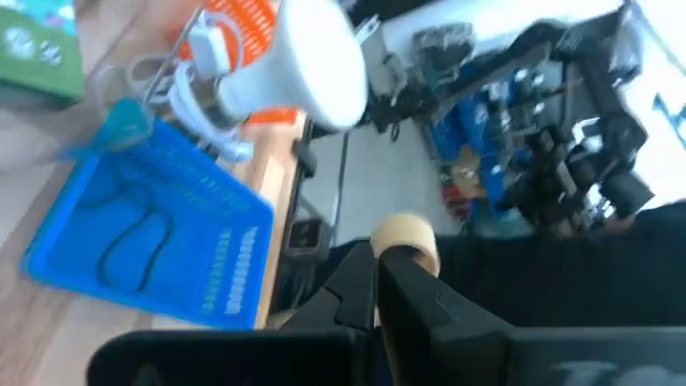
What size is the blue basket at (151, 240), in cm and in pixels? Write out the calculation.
True span: about 15.5 cm
Opposite edges: (61, 191), (268, 247)
Apparent span = sqrt((268 - 61)^2 + (247 - 191)^2) = 214 px
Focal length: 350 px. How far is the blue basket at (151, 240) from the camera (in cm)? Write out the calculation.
Depth = focal length * true span / apparent span = 350 * 15.5 / 214 = 25.4 cm
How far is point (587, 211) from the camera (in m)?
0.619
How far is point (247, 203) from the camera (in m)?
0.308
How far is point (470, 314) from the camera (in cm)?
6.3
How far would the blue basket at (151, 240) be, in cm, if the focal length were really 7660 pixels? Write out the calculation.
Depth = focal length * true span / apparent span = 7660 * 15.5 / 214 = 554.8 cm
